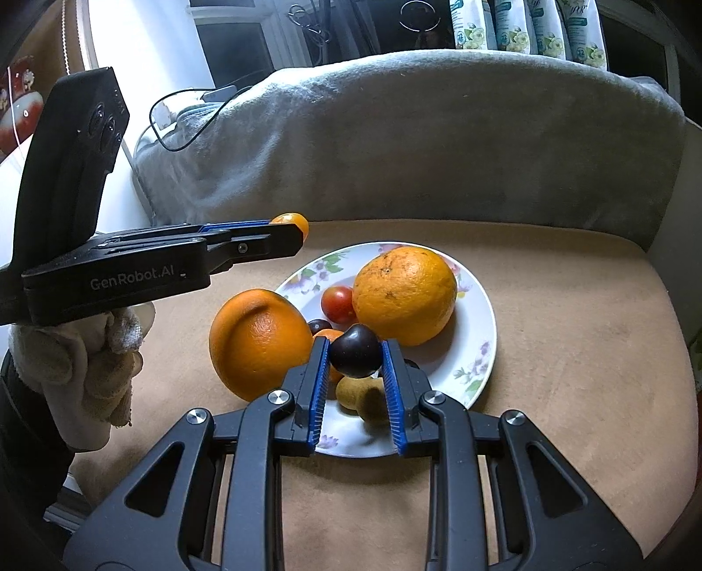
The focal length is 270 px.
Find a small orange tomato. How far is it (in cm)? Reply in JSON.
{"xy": [292, 219], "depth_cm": 15.6}
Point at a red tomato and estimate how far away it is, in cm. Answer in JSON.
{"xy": [338, 303], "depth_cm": 21.2}
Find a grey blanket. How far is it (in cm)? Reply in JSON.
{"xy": [438, 131], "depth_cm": 20.8}
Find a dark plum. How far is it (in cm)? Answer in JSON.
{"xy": [355, 352], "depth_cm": 11.5}
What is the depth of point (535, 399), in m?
0.136
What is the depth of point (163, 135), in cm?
35.4
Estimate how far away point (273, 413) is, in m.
0.071
